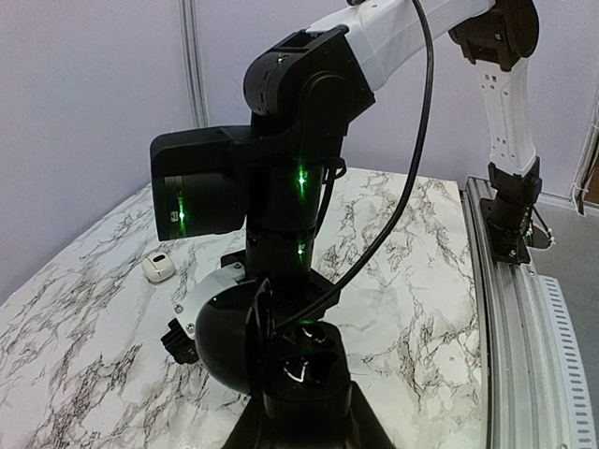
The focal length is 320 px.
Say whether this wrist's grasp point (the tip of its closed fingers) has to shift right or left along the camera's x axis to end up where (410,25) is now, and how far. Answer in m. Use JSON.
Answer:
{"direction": "right", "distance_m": 0.076}

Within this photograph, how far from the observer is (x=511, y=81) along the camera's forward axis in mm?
275

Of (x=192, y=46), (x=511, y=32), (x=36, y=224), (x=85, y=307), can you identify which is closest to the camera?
(x=511, y=32)

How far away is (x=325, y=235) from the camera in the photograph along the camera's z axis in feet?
1.64

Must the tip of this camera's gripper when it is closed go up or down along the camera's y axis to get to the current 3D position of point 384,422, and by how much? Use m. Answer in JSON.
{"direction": "down", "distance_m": 0.125}

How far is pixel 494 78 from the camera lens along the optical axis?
29.0cm

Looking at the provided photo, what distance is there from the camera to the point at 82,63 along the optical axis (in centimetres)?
45.5

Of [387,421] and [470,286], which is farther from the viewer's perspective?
[470,286]

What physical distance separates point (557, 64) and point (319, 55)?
644 mm

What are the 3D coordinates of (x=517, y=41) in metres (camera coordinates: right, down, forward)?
(0.208, -0.186, 0.224)

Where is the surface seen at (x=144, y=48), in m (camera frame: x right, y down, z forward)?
(-0.378, -0.430, 0.593)

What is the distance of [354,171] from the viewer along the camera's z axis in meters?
0.70

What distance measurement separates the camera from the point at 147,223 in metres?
0.56

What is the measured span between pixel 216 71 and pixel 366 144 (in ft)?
1.46

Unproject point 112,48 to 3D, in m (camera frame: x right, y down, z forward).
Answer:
(-0.410, -0.389, 0.510)

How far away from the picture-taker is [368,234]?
0.50 m

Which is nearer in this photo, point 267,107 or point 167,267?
point 267,107

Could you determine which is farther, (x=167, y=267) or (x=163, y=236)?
(x=167, y=267)

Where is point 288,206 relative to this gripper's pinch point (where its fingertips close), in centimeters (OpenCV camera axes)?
(-1.2, -7.0, 12.1)

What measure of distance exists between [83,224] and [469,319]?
2.316 ft

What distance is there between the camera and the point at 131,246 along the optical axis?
495 millimetres

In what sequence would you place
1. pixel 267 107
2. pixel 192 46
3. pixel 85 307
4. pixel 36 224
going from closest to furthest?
1. pixel 267 107
2. pixel 85 307
3. pixel 36 224
4. pixel 192 46

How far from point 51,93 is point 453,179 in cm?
88.5

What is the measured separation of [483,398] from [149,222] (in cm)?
59.9

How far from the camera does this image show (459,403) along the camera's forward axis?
0.26 metres

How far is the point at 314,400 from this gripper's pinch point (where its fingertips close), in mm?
37

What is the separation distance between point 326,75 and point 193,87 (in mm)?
756
